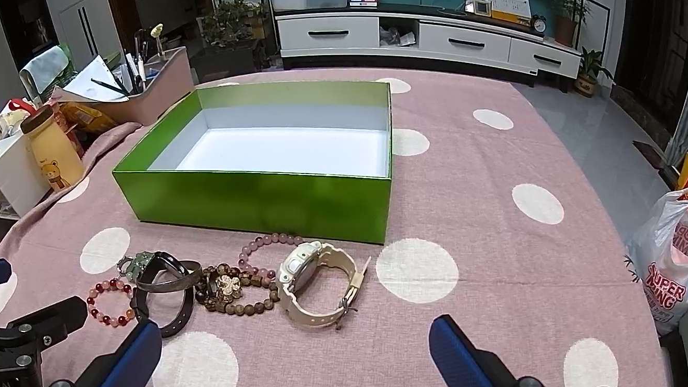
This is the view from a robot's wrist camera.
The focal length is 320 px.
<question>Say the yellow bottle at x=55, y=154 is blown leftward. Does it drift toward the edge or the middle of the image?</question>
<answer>the edge</answer>
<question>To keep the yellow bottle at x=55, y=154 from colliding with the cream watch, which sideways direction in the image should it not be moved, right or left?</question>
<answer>right</answer>
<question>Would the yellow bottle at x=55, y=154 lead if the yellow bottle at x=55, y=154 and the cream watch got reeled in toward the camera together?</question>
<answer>no</answer>
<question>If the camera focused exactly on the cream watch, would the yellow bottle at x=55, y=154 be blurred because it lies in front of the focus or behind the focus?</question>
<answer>behind the focus</answer>
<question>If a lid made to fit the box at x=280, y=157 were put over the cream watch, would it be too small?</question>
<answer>no</answer>
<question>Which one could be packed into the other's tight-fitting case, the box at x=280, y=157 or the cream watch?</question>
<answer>the cream watch</answer>
